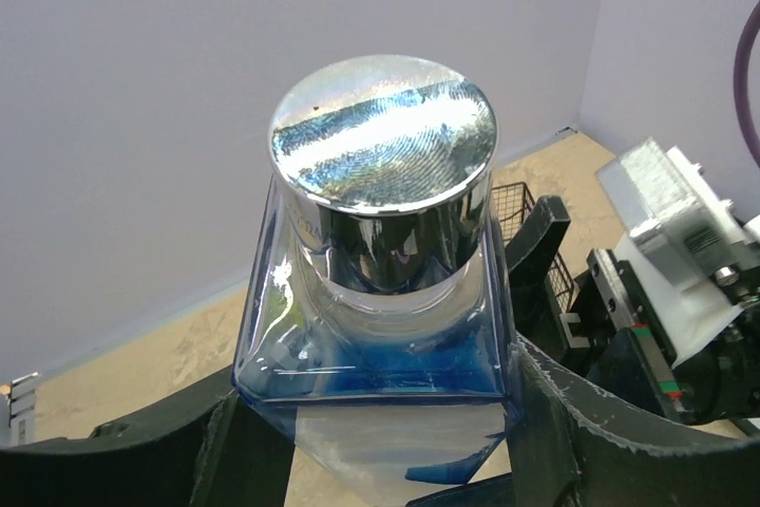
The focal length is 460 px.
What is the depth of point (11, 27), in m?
0.461
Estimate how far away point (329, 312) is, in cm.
8.4
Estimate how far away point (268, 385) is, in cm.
8.1
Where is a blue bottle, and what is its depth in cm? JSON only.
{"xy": [375, 374], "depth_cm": 7.9}
